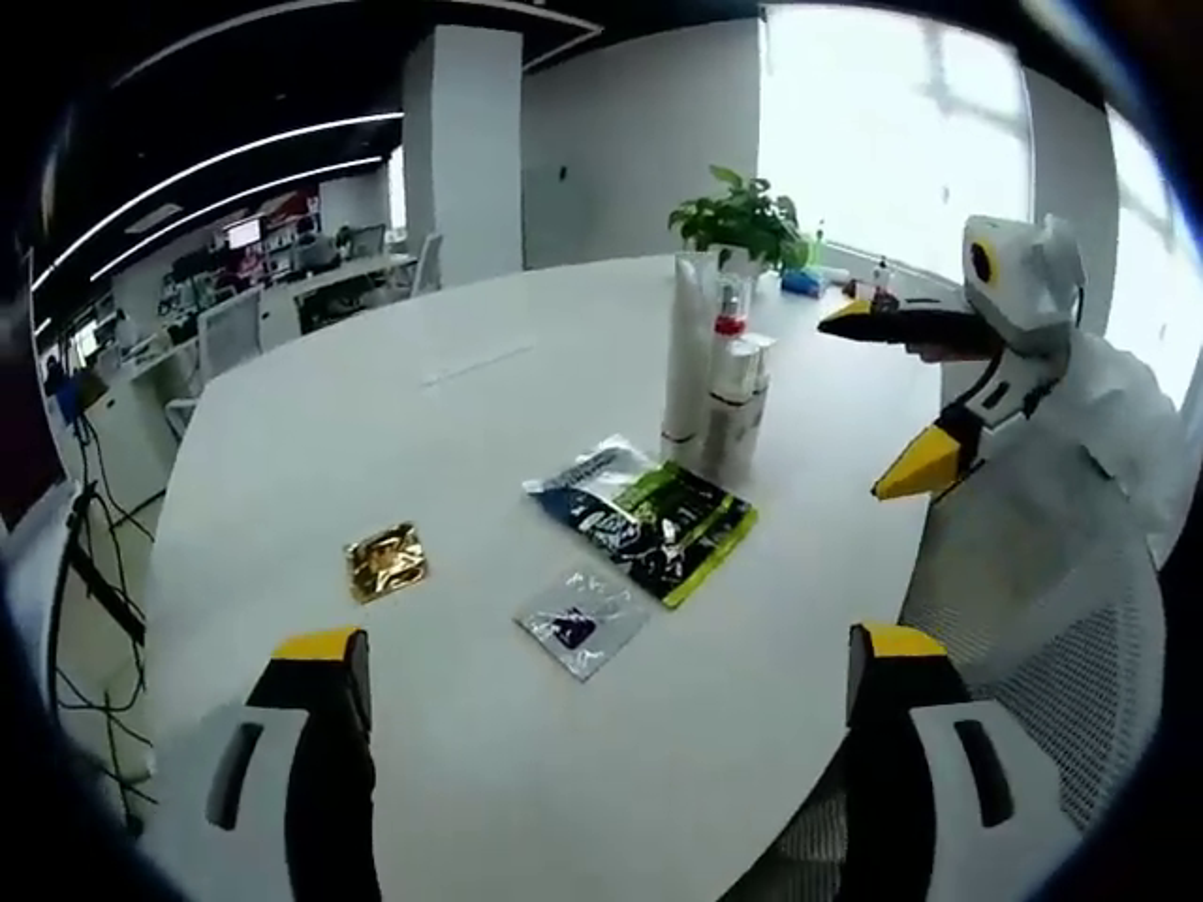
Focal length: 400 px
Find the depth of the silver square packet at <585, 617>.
Around 9.2 inches.
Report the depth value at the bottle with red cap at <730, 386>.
Around 11.3 inches.
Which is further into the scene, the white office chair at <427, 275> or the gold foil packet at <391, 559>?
The white office chair.
